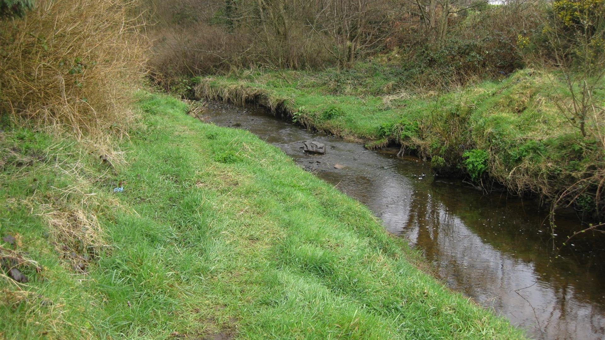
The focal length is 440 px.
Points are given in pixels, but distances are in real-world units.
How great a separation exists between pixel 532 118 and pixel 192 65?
18.3 meters

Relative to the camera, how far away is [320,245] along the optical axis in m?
5.45

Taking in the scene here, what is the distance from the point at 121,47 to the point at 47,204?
14.9 ft

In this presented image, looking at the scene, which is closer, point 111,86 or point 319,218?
point 319,218

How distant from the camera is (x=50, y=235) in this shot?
410cm

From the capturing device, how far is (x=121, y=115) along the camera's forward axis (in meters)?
8.04

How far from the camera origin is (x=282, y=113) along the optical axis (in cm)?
1769

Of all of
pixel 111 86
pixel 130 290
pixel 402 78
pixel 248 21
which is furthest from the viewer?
pixel 248 21

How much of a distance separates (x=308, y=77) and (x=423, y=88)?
21.5ft

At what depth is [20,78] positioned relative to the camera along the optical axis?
20.2 ft

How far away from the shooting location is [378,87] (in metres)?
17.9

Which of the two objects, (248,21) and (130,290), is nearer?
(130,290)

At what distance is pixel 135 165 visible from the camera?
6.57 m

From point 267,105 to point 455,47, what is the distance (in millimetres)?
7759

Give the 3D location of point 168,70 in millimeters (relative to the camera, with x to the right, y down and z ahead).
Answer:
(-7078, -5248, 23219)

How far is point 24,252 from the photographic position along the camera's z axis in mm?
3594

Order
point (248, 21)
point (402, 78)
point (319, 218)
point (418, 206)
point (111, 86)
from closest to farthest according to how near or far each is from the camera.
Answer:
point (319, 218)
point (111, 86)
point (418, 206)
point (402, 78)
point (248, 21)

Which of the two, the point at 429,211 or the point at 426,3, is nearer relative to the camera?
the point at 429,211

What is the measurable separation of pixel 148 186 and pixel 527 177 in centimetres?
727

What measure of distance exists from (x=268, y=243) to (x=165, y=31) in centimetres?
2331

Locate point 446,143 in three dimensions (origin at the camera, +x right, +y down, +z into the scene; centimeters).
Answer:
(350, -64, 1064)

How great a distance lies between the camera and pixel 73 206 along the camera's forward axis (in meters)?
4.66

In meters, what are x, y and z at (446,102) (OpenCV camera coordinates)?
(3.98, -1.87, 12.16)
